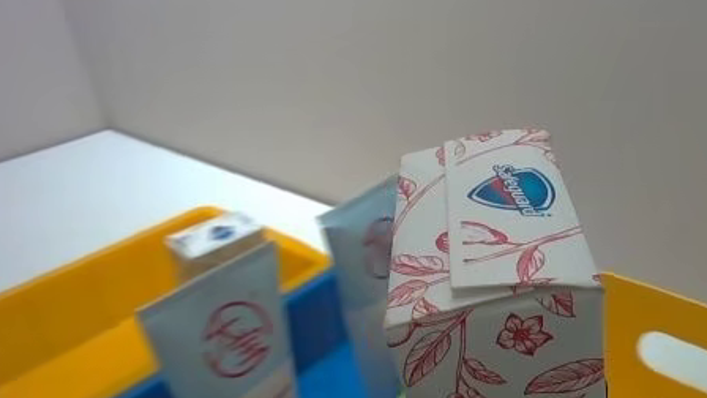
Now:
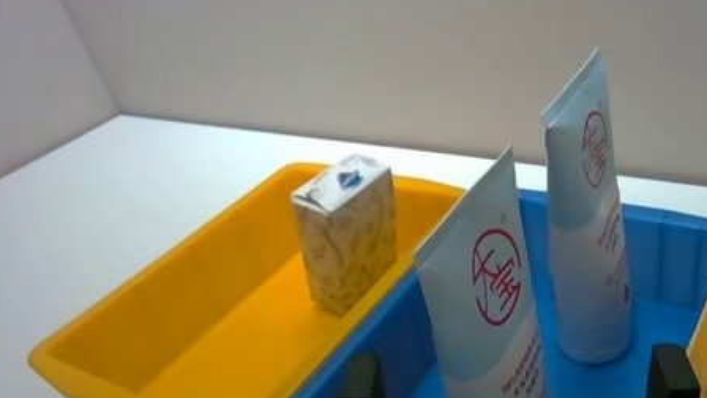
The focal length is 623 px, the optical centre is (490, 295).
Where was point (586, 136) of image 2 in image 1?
[370, 236]
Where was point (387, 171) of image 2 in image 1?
[260, 230]
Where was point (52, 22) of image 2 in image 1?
[61, 42]
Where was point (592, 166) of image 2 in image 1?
[378, 261]
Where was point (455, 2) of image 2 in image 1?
[375, 93]
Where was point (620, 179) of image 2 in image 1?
hidden
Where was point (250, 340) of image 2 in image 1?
[123, 353]
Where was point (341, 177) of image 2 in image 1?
[216, 229]
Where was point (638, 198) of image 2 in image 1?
hidden
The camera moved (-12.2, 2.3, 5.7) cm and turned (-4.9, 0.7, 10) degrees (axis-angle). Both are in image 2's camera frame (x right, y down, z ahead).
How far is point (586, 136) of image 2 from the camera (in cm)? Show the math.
Same point in image 1: (370, 236)
Lens distortion: small
With the camera's turn undone = (370, 236) rotated by (4.9, -0.7, -10) degrees = (348, 205)
Parallax in x = 348 − 586 = -238 px
Pixels from centre = 348 − 490 = -142 px
Depth = (focal length × move right − pixels from centre × move ahead) ÷ parallax = (623 × (-12.2) − (-142) × 5.7) ÷ (-238) = (-7600.6 − (-809.4)) ÷ (-238) = -6791.2 ÷ (-238) = 28.5 cm
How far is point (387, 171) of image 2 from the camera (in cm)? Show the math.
Same point in image 1: (260, 230)
Lens distortion: small
With the camera's turn undone = (260, 230) rotated by (4.9, -0.7, -10) degrees = (236, 218)
Parallax in x = 236 − 387 = -151 px
Pixels from centre = 236 − 490 = -254 px
Depth = (focal length × move right − pixels from centre × move ahead) ÷ parallax = (623 × (-12.2) − (-254) × 5.7) ÷ (-151) = (-7600.6 − (-1447.8)) ÷ (-151) = -6152.8 ÷ (-151) = 40.7 cm
